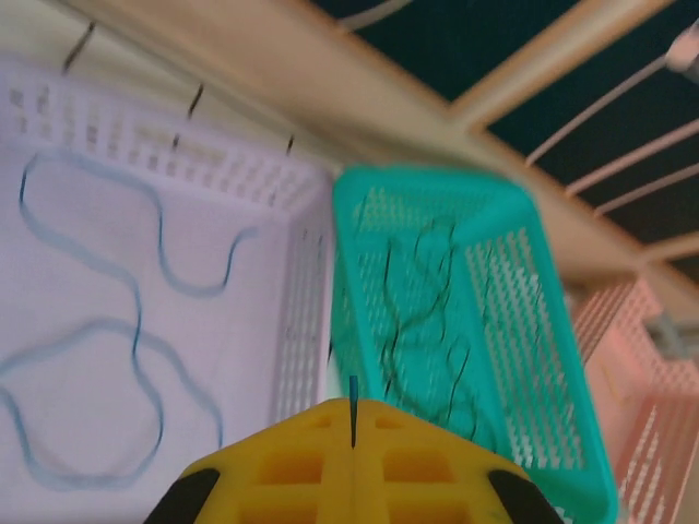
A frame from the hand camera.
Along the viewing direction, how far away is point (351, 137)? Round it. 0.50 metres
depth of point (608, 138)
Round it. 0.42 metres
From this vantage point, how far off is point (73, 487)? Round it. 0.28 metres
